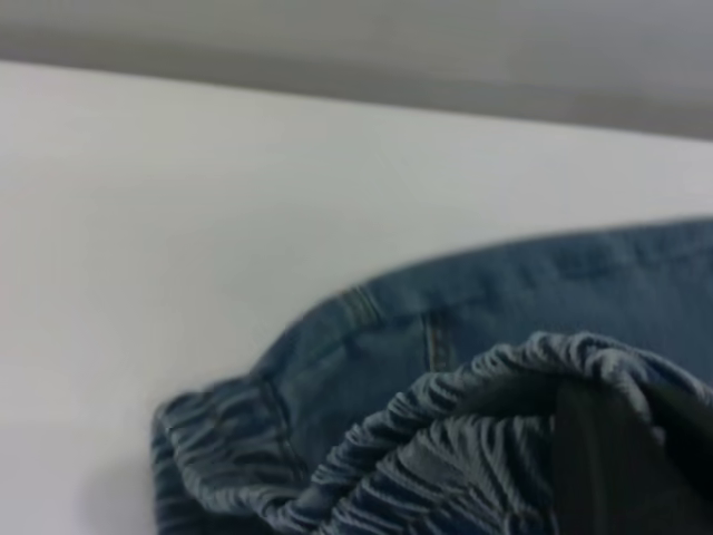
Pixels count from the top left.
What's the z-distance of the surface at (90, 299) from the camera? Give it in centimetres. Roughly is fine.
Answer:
29
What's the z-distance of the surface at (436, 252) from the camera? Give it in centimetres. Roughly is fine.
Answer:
33
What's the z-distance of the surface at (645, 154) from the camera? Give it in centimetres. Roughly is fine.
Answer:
39
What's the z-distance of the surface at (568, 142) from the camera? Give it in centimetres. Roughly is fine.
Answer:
38
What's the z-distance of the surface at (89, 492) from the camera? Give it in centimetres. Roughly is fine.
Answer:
26
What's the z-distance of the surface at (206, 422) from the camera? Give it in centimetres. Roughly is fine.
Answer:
28
